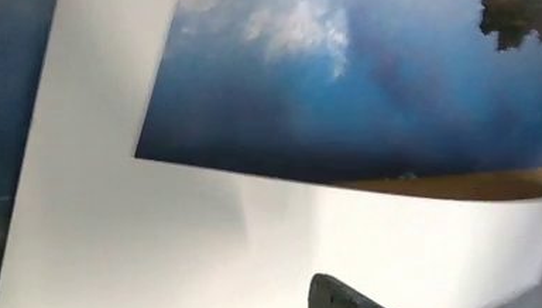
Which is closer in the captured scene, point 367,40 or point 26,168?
point 26,168

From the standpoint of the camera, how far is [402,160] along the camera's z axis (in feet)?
0.754

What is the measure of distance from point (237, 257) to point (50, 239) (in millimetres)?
66

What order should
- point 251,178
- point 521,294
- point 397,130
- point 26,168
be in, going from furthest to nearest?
point 521,294
point 397,130
point 251,178
point 26,168

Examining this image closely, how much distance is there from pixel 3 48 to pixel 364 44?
0.109 metres

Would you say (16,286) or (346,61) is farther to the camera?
(346,61)

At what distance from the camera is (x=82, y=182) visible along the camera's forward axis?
145 mm

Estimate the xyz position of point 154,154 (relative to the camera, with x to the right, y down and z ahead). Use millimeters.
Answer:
(-30, 0, 156)

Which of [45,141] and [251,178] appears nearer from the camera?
[45,141]

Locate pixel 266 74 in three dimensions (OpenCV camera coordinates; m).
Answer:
(-0.002, -0.021, 0.171)

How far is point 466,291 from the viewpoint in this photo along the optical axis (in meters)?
0.296

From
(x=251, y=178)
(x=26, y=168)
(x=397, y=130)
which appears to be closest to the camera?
(x=26, y=168)

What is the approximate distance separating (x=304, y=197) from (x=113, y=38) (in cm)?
9.0

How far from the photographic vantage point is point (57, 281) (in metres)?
0.151

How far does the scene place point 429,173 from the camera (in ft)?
0.804

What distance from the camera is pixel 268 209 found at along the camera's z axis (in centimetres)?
19.4

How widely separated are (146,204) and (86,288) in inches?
1.12

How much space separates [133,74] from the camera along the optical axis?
143 mm

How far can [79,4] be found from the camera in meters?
0.127

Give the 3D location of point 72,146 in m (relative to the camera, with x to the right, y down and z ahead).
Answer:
(-0.047, -0.002, 0.139)

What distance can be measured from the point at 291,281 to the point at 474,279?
4.59 inches

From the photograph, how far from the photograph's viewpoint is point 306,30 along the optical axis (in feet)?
0.570

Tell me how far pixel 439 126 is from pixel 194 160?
0.350ft
